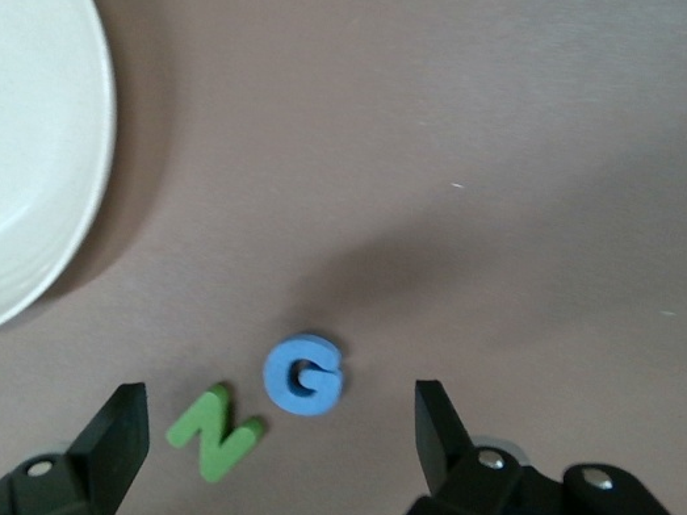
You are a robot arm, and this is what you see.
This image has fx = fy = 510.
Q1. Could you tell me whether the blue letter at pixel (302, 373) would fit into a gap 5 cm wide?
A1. yes

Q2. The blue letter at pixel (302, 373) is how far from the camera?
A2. Estimated at 20.1 cm.

